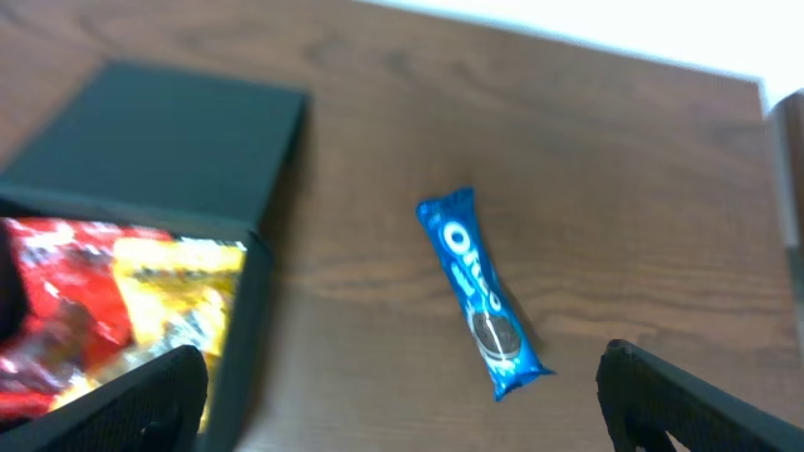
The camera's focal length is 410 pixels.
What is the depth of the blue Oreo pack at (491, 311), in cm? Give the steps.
Physical size ≈ 17.4 cm
Opposite edges: (442, 197), (523, 385)
Size in pixels = √((523 − 442)² + (385 − 197)²) = 205 px
Depth = focal length × physical size / size in pixels = 410 × 17.4 / 205 = 34.8 cm
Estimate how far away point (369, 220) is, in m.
0.40
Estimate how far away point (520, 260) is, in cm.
40.1
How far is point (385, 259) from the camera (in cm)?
38.8
